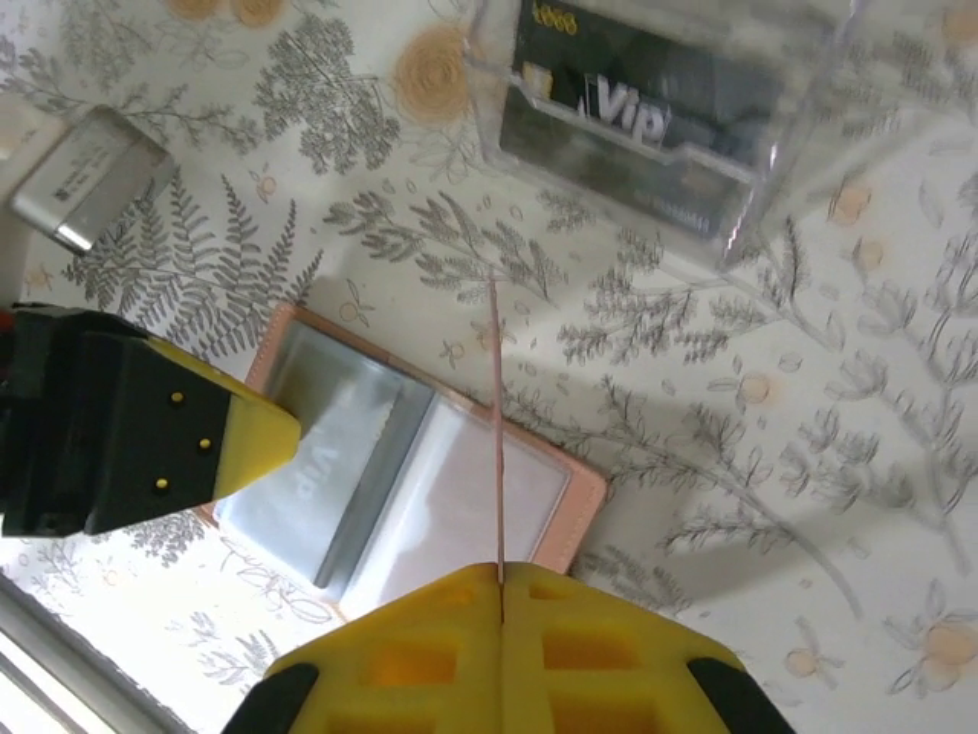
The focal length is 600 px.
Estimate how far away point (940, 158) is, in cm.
18.6
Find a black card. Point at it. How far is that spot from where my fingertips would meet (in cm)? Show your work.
Where the fingertips would meet: pixel (501, 594), depth ~ 9.3 cm
Black card: pixel (660, 92), depth ~ 17.8 cm
Ahead = object depth - fingertip depth = 17.8 - 9.3 = 8.5 cm
Right of the fingertips ~ 4.9 cm
Down from the fingertips ~ -11.8 cm
Total distance = sqrt(ahead**2 + right**2 + down**2) = sqrt(8.5**2 + 4.9**2 + (-11.8)**2) = 15.3 cm
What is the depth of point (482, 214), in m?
0.235
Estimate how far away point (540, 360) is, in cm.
22.4
